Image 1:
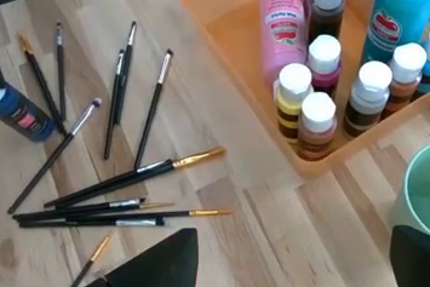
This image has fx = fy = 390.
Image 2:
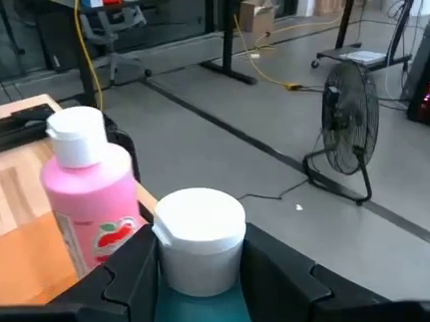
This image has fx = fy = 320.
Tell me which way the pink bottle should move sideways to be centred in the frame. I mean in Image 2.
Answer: Right
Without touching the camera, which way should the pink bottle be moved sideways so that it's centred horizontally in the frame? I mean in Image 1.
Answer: Left
